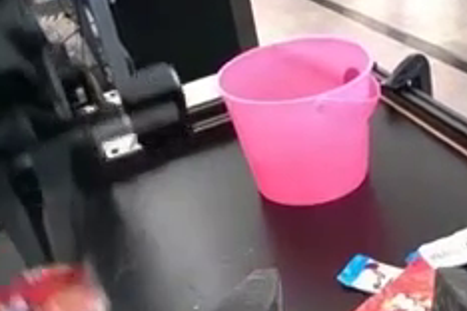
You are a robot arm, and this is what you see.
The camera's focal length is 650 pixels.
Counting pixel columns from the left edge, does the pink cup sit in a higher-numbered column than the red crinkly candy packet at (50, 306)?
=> Yes.
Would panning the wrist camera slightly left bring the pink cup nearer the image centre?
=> No.
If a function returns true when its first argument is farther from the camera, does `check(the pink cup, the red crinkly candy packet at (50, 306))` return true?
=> Yes.
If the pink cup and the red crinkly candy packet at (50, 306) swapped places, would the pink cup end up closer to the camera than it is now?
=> Yes.
